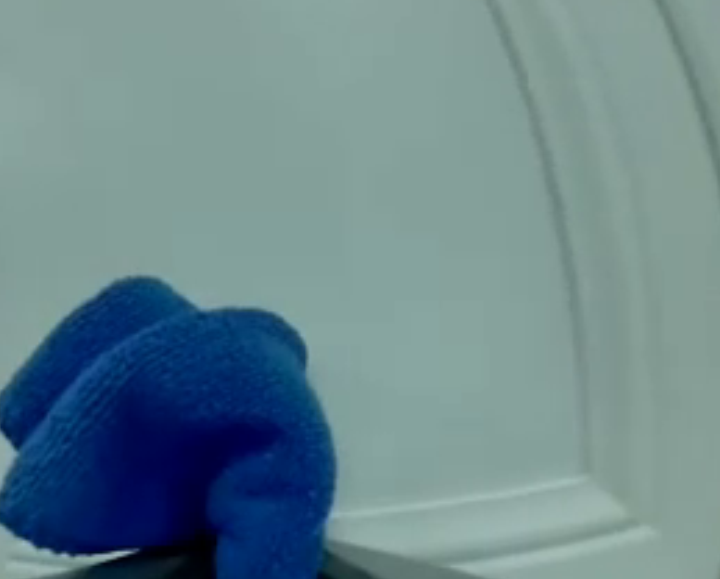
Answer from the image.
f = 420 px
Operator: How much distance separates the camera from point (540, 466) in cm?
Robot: 13.4
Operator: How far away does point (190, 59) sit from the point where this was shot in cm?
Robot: 12.0
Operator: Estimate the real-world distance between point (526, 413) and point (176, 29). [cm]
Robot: 17.0
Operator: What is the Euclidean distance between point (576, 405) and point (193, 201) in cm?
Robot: 13.8
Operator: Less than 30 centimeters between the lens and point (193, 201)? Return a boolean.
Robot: True
